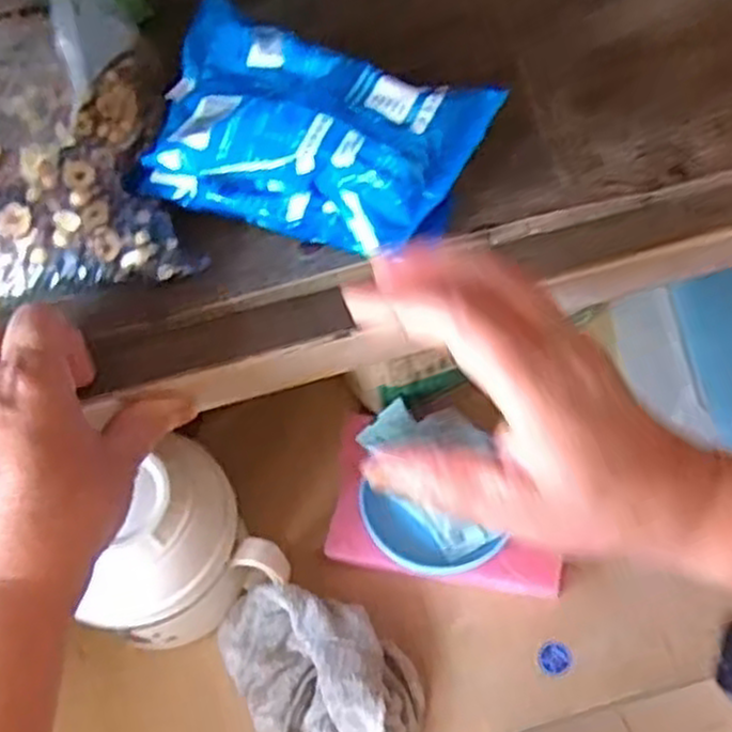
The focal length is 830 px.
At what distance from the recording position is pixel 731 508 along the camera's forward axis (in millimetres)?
301

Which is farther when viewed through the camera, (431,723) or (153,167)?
(431,723)

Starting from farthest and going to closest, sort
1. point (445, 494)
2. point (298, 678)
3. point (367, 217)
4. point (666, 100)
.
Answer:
point (298, 678), point (666, 100), point (367, 217), point (445, 494)

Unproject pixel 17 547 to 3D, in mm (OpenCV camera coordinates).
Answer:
(-125, 65, 299)

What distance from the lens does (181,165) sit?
41.1cm

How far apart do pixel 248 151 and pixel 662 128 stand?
21.8 centimetres

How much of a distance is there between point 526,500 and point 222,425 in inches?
15.75

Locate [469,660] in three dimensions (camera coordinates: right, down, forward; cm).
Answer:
(7.6, 21.7, 59.9)

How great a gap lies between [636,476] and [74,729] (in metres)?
0.507

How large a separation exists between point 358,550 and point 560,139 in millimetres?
341

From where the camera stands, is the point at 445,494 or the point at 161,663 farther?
the point at 161,663

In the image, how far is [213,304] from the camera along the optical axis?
1.308 ft

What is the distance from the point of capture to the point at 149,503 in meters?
0.533

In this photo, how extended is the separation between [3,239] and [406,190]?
19.1 centimetres

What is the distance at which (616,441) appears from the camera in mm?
298

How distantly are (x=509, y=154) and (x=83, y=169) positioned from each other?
8.45 inches

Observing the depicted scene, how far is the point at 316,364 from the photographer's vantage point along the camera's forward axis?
15.64 inches

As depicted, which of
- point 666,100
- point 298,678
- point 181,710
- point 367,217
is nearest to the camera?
point 367,217

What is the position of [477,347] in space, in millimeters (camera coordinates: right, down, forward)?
(40, -6, 295)

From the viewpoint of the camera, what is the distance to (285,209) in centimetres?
40.9

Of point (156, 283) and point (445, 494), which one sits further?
point (156, 283)

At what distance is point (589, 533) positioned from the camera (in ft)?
0.983

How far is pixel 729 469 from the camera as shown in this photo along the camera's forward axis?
318mm
